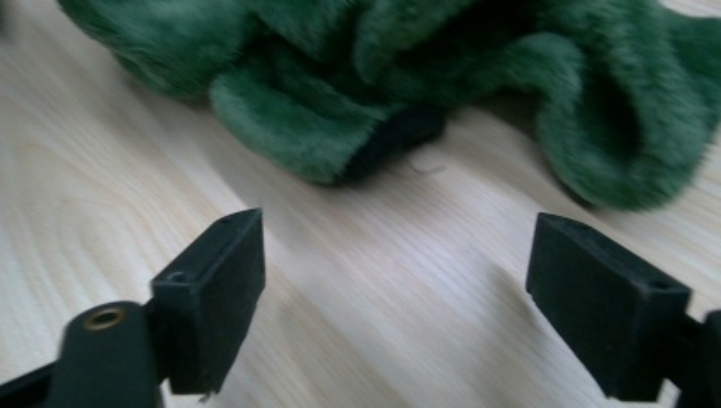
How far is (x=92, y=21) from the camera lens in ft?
0.37

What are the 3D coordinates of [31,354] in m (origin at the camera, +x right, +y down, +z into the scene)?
(-0.097, 0.045, 0.109)

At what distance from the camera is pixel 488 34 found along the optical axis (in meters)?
0.12

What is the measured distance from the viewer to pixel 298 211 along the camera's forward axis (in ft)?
0.41

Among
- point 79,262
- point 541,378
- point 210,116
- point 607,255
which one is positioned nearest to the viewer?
point 607,255

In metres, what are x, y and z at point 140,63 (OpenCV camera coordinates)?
(-0.072, -0.046, 0.119)

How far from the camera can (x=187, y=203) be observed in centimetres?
13.0

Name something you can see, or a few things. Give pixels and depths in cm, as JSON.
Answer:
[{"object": "cloth", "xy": [408, 68], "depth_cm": 11.3}]

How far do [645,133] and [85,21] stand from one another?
165mm

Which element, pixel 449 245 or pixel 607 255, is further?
pixel 449 245

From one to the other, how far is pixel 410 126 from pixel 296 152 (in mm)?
36

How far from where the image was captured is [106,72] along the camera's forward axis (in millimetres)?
165

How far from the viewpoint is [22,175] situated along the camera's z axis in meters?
0.14

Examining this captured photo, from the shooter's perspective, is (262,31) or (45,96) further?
(45,96)

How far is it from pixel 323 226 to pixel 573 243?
7.4 centimetres

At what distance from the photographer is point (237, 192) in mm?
131

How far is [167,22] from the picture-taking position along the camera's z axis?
115mm

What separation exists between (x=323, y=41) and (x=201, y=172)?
0.218 ft
